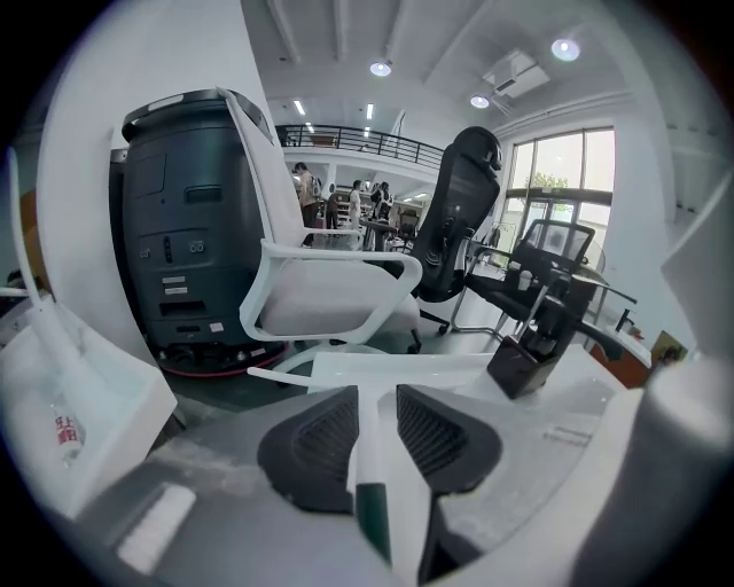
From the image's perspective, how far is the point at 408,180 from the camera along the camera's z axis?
15.292ft

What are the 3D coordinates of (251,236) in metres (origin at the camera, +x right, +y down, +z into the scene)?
(-0.403, -0.207, 0.514)

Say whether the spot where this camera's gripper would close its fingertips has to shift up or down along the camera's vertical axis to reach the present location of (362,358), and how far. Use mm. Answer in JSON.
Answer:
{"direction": "down", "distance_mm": 29}

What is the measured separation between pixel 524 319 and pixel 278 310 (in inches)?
35.20

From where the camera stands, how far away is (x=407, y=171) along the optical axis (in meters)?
4.382

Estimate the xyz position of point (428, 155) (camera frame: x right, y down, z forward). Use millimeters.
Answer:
(1793, -4243, 4175)

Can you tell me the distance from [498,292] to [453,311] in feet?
1.231

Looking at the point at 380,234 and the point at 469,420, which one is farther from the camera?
the point at 380,234

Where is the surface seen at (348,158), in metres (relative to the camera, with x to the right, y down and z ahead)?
(-0.600, -4.062, 4.275)

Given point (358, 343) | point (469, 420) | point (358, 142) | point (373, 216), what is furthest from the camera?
point (358, 142)

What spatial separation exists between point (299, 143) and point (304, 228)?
5.655 metres

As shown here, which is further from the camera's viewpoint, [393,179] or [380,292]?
[393,179]

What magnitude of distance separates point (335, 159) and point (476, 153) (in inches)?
208.26

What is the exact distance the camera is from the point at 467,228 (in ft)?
2.277

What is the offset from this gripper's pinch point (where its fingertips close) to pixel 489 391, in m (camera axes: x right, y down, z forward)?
(0.157, 0.077, 0.081)

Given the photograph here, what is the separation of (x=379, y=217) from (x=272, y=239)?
3487mm

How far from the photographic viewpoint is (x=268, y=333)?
0.374 metres

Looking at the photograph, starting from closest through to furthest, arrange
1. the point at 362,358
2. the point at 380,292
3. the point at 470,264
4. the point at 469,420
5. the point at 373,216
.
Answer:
the point at 469,420 < the point at 362,358 < the point at 380,292 < the point at 470,264 < the point at 373,216

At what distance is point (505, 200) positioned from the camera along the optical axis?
398.2 centimetres

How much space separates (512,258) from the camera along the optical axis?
954 mm

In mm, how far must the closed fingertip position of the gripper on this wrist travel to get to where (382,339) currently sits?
855

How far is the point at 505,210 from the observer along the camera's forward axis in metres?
4.030

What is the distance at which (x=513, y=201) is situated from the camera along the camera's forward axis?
146.21 inches

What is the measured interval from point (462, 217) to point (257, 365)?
1089mm

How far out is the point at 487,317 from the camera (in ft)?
4.786

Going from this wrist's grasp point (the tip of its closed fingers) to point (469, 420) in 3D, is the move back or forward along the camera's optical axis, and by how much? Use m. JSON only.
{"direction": "back", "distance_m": 0.056}

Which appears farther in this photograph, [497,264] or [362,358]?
[497,264]
